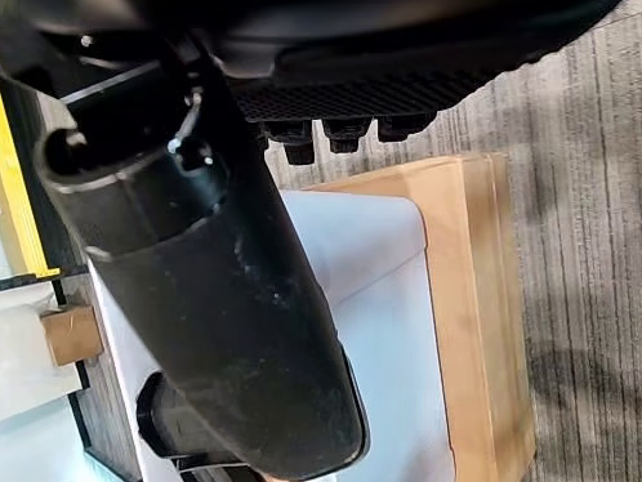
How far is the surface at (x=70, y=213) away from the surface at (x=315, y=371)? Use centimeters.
5.2 cm
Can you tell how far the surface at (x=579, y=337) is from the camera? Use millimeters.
585 mm
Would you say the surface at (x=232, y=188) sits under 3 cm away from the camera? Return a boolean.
false
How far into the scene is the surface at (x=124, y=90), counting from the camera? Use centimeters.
5.5 cm
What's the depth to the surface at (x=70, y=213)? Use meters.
0.057 m
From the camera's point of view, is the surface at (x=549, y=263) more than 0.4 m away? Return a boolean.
true
